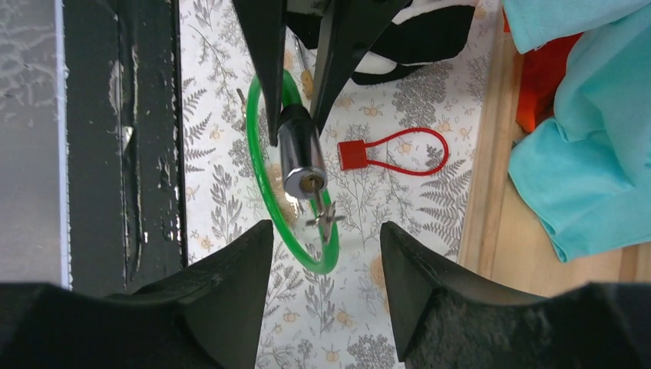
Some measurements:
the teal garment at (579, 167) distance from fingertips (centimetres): 40.1
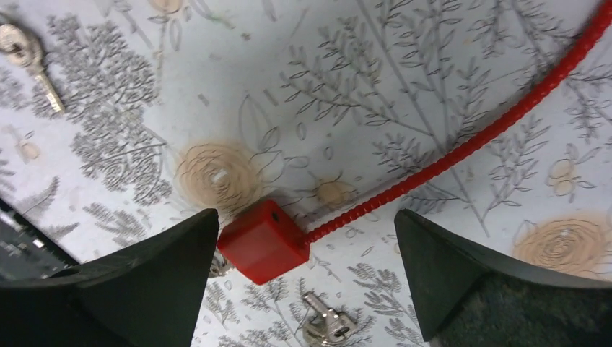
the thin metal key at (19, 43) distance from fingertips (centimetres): 13.6
